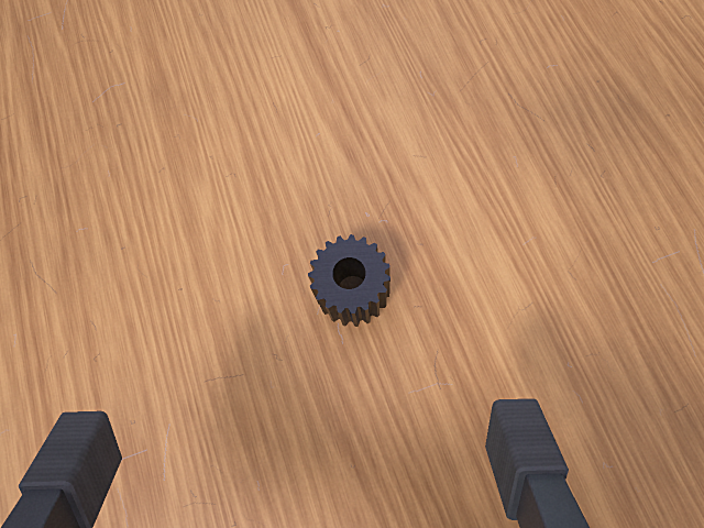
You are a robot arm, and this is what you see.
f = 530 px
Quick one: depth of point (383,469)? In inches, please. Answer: The camera is 6.4 in from point (383,469).
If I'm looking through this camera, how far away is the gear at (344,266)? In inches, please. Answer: About 6.7 in.
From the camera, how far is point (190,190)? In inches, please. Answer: Close to 7.7 in.
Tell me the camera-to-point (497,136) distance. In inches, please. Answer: Somewhere near 7.7 in.
